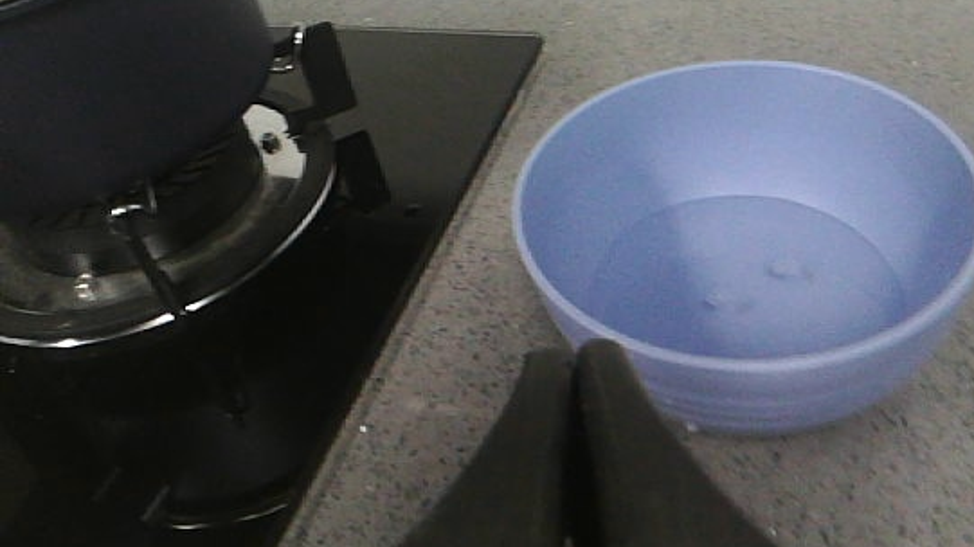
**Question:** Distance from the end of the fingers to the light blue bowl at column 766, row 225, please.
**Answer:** The Euclidean distance from the gripper fingertips to the light blue bowl is 24 cm.

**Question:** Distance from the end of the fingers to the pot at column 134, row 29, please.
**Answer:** The Euclidean distance from the gripper fingertips to the pot is 26 cm.

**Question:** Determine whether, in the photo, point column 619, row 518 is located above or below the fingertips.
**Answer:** In the photo, point column 619, row 518 is below the fingertips.

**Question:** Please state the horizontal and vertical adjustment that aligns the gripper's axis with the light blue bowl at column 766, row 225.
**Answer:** Aligning the claw with the light blue bowl at column 766, row 225 in gripper coordinates takes 7 cm right and 7 cm down.

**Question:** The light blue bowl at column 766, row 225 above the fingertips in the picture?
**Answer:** Yes.

